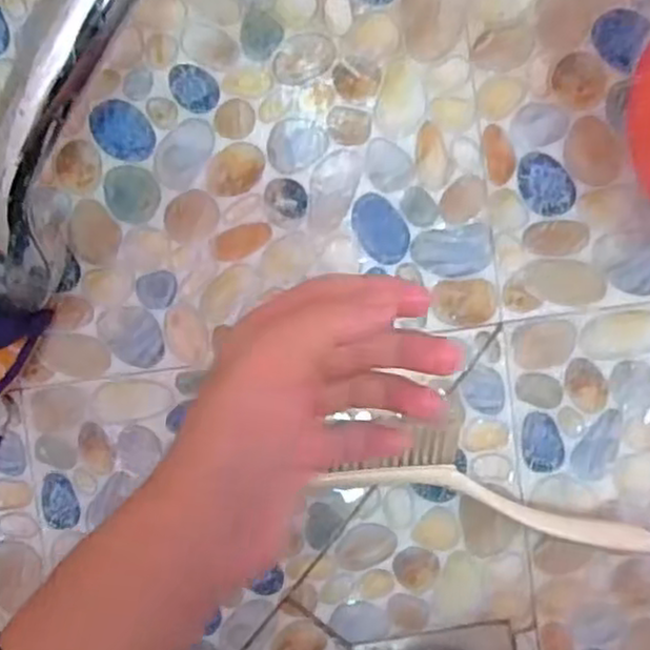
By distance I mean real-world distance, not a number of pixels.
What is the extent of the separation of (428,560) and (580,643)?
0.104 m

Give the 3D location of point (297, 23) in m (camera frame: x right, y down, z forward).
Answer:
(-0.020, -0.177, 0.472)

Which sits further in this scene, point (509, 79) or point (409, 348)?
point (509, 79)

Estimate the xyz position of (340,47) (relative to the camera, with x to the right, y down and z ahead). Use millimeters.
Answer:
(6, -162, 473)

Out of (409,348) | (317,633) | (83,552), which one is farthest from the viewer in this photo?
(317,633)

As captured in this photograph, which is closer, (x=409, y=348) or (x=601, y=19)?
(x=409, y=348)

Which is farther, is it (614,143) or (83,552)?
(614,143)

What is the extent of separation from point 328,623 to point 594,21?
1.273 ft

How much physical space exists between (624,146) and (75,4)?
31.5cm

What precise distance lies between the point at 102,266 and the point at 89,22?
0.158m

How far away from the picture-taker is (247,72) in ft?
1.541

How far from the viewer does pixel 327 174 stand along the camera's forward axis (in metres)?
0.468

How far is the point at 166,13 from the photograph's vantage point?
466mm

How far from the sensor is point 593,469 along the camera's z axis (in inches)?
18.49

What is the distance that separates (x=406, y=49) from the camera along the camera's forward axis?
47.4 cm

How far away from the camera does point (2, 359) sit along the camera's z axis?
17.23 inches

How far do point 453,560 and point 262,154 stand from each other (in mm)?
273

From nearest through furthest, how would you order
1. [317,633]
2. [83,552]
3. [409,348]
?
[83,552] < [409,348] < [317,633]

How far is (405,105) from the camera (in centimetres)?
47.3

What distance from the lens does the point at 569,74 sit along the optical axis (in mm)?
483

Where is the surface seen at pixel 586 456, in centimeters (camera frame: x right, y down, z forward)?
(15.3, 8.1, 47.0)

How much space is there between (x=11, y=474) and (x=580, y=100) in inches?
16.23

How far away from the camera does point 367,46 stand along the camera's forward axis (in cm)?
47.3
